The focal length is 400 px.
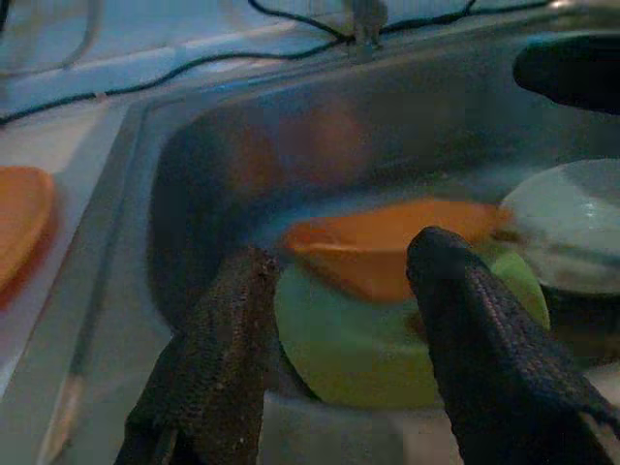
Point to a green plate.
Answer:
(358, 349)

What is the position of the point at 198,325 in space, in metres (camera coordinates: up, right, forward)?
(-0.016, -0.020, 0.068)

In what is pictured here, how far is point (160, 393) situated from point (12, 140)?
402mm

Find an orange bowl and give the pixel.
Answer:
(388, 247)

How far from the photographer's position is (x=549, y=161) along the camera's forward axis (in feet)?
1.462

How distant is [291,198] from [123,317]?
0.965 ft

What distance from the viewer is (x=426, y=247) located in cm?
9.5

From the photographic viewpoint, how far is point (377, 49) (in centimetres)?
42.6

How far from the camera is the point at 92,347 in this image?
0.139 m

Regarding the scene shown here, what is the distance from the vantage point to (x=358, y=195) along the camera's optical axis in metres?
0.463

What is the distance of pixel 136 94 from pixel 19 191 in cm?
22.2

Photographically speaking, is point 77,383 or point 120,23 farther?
point 120,23

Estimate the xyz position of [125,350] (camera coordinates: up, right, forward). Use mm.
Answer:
(-41, -66, 137)

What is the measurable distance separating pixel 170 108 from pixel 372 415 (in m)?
0.343

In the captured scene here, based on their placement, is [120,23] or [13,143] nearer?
[13,143]

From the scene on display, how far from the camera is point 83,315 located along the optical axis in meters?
0.153

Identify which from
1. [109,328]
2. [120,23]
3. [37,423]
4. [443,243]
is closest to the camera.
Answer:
[443,243]

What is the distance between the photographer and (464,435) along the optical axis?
70 mm

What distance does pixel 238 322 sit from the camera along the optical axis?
69 millimetres
